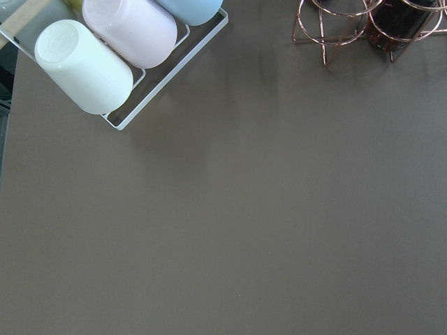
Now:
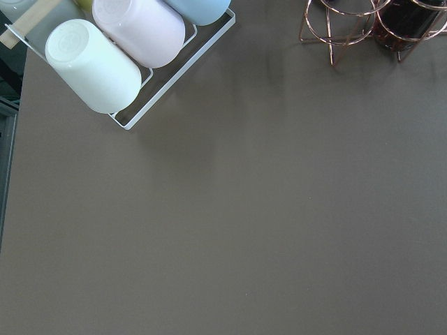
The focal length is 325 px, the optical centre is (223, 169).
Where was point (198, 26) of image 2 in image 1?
[191, 26]
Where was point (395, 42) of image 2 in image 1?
[388, 42]
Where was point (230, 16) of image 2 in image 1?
[222, 16]
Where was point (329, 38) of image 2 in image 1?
[322, 38]
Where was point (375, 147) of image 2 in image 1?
[368, 147]
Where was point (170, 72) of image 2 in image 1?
[163, 72]
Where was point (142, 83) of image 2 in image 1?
[134, 83]
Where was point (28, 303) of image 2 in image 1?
[20, 305]
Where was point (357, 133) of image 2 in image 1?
[350, 133]
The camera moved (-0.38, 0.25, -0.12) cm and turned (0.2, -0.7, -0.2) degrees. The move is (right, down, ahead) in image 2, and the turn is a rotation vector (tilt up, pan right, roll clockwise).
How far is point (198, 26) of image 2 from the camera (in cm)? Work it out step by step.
Same point in image 1: (191, 26)
Lens distortion: small
Corrected for the turn = (191, 26) rotated by (-0.2, 0.7, 0.2) degrees = (196, 27)
Shift in x = 196 - 198 = -2 px, too small to triangulate
Estimated depth ≈ 47.6 cm
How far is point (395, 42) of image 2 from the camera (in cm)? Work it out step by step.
Same point in image 1: (388, 42)
Lens distortion: small
Corrected for the turn = (388, 42) rotated by (-0.2, 0.7, 0.2) degrees = (393, 43)
Shift in x = 393 - 395 = -2 px, too small to triangulate
Estimated depth ≈ 41.3 cm
